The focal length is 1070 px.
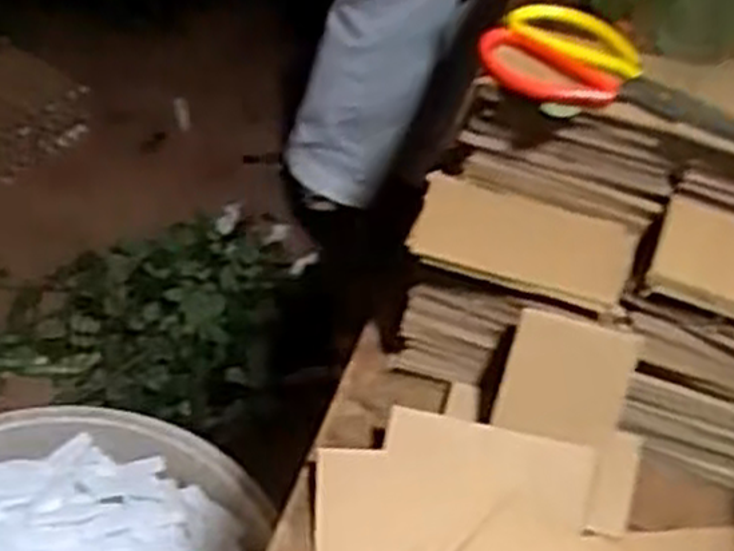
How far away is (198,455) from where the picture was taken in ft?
4.105

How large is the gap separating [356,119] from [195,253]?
0.366 metres

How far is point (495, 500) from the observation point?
72.2 cm

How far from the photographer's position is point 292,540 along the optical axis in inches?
27.14

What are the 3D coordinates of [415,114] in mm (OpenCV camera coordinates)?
(81, -276, 1861)

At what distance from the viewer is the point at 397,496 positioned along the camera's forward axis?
2.312ft

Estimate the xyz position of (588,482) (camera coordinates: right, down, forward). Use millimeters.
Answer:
(149, 140, 729)

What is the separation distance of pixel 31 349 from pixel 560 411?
4.125 ft

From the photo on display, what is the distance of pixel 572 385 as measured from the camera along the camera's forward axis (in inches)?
28.67

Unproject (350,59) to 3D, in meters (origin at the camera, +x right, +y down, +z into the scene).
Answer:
(-0.028, -0.365, 1.831)

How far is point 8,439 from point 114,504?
155 mm

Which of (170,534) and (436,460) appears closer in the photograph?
(436,460)

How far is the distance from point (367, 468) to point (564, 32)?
0.327 m

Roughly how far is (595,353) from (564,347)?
0.020 m

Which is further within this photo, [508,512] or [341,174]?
[341,174]

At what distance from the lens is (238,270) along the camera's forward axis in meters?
1.820

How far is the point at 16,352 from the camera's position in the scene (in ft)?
5.809

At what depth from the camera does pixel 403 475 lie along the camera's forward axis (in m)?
0.714

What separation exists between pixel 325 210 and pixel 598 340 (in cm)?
139.7

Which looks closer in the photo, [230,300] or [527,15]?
[527,15]

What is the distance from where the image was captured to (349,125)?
191.6 centimetres

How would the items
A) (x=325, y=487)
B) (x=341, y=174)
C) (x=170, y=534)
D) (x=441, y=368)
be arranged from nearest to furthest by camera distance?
(x=325, y=487) < (x=441, y=368) < (x=170, y=534) < (x=341, y=174)

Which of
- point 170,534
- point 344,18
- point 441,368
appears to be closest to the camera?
point 441,368
